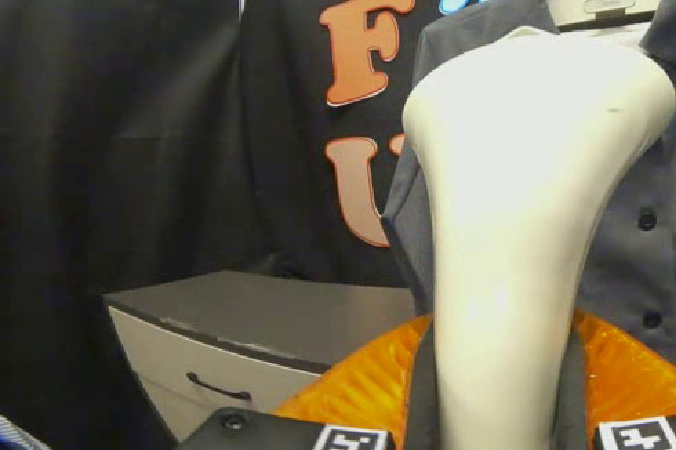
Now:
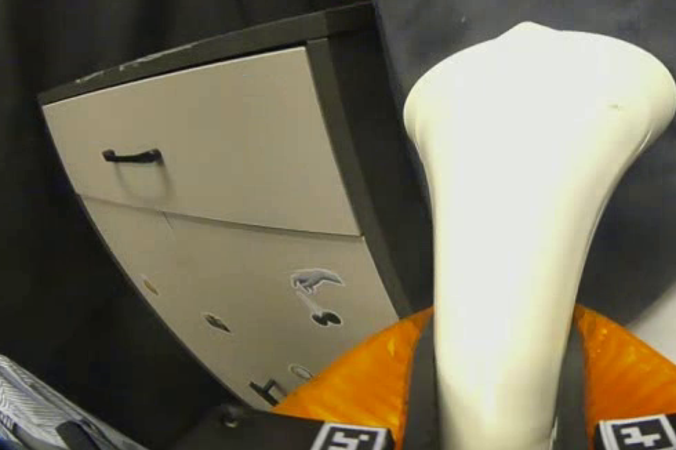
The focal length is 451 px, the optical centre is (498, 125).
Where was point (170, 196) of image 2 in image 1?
hidden
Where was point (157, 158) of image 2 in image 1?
[243, 407]
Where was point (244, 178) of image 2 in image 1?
hidden
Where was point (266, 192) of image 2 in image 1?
hidden
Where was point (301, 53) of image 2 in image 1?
hidden
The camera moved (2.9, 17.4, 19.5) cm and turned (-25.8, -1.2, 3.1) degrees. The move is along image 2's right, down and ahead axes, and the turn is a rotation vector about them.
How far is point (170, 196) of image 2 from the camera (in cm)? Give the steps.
Same point in image 1: hidden, so can't triangulate
Depth ≈ 36.5 cm
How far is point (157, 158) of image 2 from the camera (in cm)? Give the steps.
Same point in image 1: (243, 407)
Lens distortion: too large to triangulate
Depth ≈ 33.6 cm
